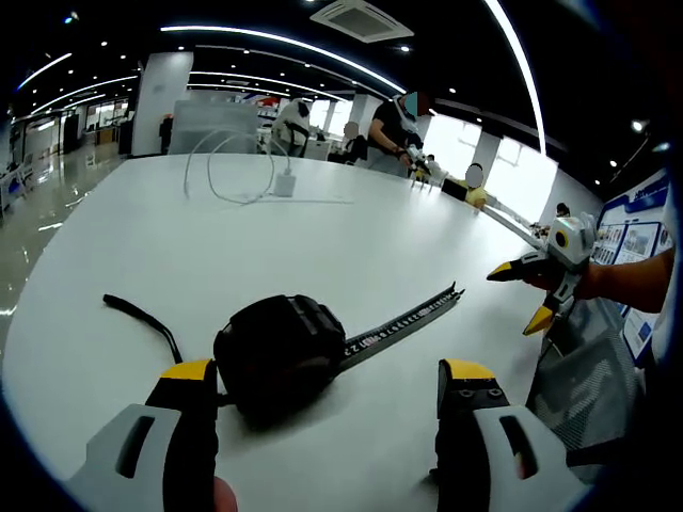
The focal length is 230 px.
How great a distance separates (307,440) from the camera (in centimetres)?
13.0

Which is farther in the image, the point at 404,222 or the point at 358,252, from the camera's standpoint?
the point at 404,222

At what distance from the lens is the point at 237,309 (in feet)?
0.716

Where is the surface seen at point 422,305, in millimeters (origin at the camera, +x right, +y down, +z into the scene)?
(117, 62, 291)

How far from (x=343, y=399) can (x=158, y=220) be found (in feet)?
1.313

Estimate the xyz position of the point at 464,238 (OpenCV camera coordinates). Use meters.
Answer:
(0.446, -0.076, 0.698)

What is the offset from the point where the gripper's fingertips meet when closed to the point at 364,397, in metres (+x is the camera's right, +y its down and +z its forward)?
(0.021, 0.064, 0.059)

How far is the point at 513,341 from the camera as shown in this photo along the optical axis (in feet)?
0.913

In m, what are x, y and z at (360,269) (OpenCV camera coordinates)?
(0.036, 0.014, 0.347)

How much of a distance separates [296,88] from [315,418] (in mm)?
7176

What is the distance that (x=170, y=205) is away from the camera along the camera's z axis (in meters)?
0.359

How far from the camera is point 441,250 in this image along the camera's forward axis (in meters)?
0.527

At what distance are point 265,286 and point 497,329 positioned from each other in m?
0.371

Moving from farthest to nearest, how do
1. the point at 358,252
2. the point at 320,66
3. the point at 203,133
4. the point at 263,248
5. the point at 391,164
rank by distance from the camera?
the point at 320,66 → the point at 391,164 → the point at 203,133 → the point at 358,252 → the point at 263,248

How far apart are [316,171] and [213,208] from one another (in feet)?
1.967

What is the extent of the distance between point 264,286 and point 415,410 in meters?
0.215

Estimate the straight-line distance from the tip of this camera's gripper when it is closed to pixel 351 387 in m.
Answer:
0.086

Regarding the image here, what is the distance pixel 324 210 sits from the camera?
0.524 metres

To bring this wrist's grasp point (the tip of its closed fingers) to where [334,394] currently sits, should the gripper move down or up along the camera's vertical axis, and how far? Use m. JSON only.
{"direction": "down", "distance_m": 0.056}

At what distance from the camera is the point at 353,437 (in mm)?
140

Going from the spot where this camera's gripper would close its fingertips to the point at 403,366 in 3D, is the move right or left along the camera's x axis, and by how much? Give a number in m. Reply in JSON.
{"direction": "right", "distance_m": 0.067}

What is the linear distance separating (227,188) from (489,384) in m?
0.593

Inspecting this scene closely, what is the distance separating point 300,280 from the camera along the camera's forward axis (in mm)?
290

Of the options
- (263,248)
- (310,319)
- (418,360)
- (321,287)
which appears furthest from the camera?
(263,248)

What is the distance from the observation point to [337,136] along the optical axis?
5428mm

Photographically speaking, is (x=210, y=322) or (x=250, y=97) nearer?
(x=210, y=322)

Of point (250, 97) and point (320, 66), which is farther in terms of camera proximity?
point (250, 97)
